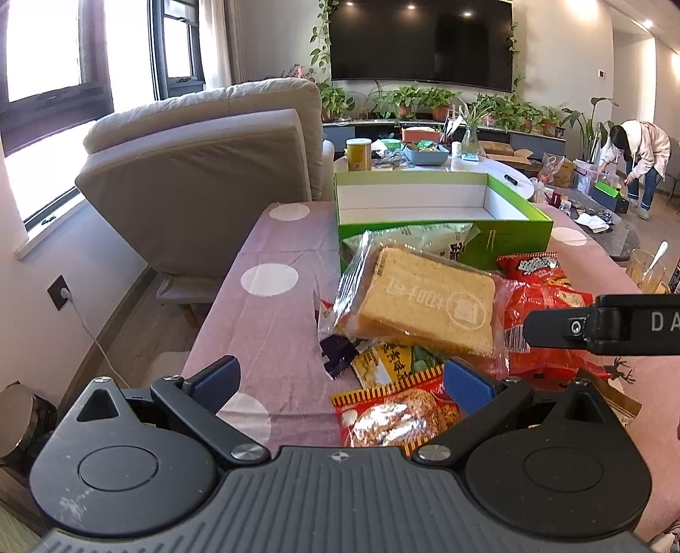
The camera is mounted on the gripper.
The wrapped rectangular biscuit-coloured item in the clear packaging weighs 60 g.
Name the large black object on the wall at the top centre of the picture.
A television
Does the camera see the spot at pixel (364, 49) at a greater distance than the spot at pixel (259, 241)? (yes/no)
Yes.
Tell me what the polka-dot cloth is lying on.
The polka-dot cloth is lying on the table.
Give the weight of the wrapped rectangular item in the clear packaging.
60 g
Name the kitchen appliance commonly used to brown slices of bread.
A toaster
In this picture, how far from the camera is the red snack packet at (391, 413)? Roughly is fine. Answer in a sentence.
Along the camera's viewing axis, the red snack packet at (391, 413) is 0.20 m out.
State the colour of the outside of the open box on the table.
The outside of the open box is green.
Guess how far the spot at pixel (366, 192) is from the lens. Roughly is fine. Answer in a sentence.
In this image, the depth of the spot at pixel (366, 192) is roughly 0.51 m.
